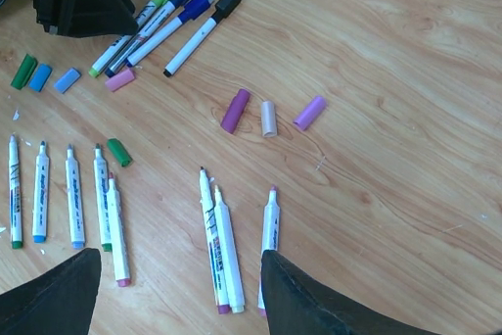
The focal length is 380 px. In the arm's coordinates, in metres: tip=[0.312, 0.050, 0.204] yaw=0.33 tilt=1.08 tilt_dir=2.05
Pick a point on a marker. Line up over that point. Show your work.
Marker: pixel (230, 1)
Spot straight below the gripper: (250, 274)
Error right in the picture ≈ -0.009 m
Error up in the picture ≈ 0.259 m
Picture right, in the arm's axes = (cos(yaw), sin(yaw)) = (cos(0.33), sin(0.33)) = (0.946, 0.324)
Picture up, in the arm's axes = (-sin(yaw), cos(yaw)) = (-0.324, 0.946)
Move = error right * picture right + error up * picture up = -0.009 * (0.946, 0.324) + 0.259 * (-0.324, 0.946) = (-0.092, 0.242) m
New position = tip + move = (0.312, 0.050) + (-0.092, 0.242) = (0.220, 0.292) m
Distance to move = sqrt((-0.092)^2 + 0.242^2) = 0.259 m
Lined up before the move (within 0.02 m)? 0.259 >= 0.02, so no
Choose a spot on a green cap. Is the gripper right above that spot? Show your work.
Green cap: pixel (114, 146)
Spot straight below the gripper: (250, 274)
Error right in the picture ≈ -0.130 m
Error up in the picture ≈ 0.127 m
Picture right, in the arm's axes = (cos(yaw), sin(yaw)) = (cos(0.33), sin(0.33)) = (0.946, 0.324)
Picture up, in the arm's axes = (-sin(yaw), cos(yaw)) = (-0.324, 0.946)
Move = error right * picture right + error up * picture up = -0.130 * (0.946, 0.324) + 0.127 * (-0.324, 0.946) = (-0.164, 0.078) m
New position = tip + move = (0.312, 0.050) + (-0.164, 0.078) = (0.148, 0.128) m
Distance to move = sqrt((-0.164)^2 + 0.078^2) = 0.182 m
Lined up (within 0.02 m)? 0.182 >= 0.02, so no
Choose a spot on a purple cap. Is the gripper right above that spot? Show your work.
Purple cap: pixel (232, 117)
Spot straight below the gripper: (250, 274)
Error right in the picture ≈ -0.010 m
Error up in the picture ≈ 0.141 m
Picture right, in the arm's axes = (cos(yaw), sin(yaw)) = (cos(0.33), sin(0.33)) = (0.946, 0.324)
Picture up, in the arm's axes = (-sin(yaw), cos(yaw)) = (-0.324, 0.946)
Move = error right * picture right + error up * picture up = -0.010 * (0.946, 0.324) + 0.141 * (-0.324, 0.946) = (-0.055, 0.130) m
New position = tip + move = (0.312, 0.050) + (-0.055, 0.130) = (0.257, 0.180) m
Distance to move = sqrt((-0.055)^2 + 0.130^2) = 0.141 m
Lined up (within 0.02 m)? 0.141 >= 0.02, so no
